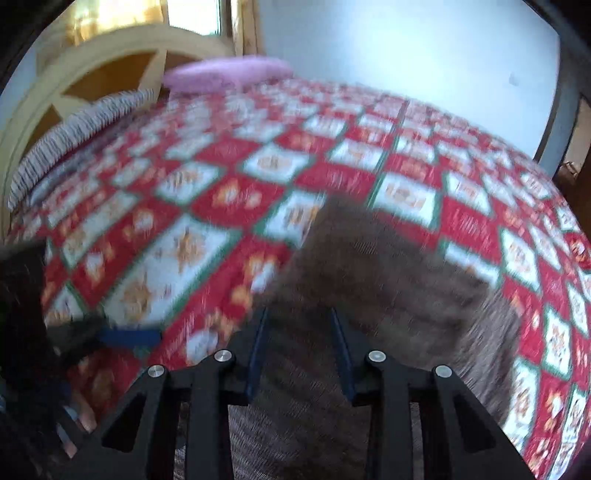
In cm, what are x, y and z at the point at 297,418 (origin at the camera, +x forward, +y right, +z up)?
(10.8, 0.0, -9.7)

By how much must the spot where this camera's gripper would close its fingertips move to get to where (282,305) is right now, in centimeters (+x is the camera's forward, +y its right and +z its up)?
(2.6, -1.1, 0.1)

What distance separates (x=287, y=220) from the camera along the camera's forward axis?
23.3 centimetres

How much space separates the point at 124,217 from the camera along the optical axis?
0.246 meters

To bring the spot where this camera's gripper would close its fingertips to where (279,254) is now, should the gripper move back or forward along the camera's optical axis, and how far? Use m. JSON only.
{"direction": "forward", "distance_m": 0.075}

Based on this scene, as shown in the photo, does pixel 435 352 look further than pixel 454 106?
No

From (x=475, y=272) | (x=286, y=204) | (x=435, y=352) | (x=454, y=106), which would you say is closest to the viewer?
(x=435, y=352)

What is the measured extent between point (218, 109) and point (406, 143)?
0.533 meters

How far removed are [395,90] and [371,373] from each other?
1723mm

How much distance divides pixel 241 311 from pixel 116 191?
338 mm

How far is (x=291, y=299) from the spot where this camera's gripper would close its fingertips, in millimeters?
29

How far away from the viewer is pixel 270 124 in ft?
1.381

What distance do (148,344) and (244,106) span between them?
0.641m

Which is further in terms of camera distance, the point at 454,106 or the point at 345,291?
the point at 454,106

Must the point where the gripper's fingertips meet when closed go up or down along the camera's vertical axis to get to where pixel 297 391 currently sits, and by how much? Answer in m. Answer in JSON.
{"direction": "down", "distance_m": 0.046}

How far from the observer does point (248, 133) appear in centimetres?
38.8

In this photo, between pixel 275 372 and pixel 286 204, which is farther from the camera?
pixel 286 204

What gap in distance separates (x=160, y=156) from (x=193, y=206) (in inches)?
8.64

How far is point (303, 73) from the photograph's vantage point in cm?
133.6

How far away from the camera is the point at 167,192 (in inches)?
10.79

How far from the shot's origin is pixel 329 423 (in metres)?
0.105

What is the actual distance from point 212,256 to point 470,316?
228 millimetres

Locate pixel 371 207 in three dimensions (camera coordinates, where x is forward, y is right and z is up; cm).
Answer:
(24.2, 8.3, 5.2)

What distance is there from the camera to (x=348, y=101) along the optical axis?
0.595 meters

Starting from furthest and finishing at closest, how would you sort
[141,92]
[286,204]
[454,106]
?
[454,106] > [141,92] > [286,204]

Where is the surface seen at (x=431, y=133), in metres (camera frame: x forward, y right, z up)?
(0.447, 0.345, 0.310)

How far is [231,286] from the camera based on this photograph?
18.3 cm
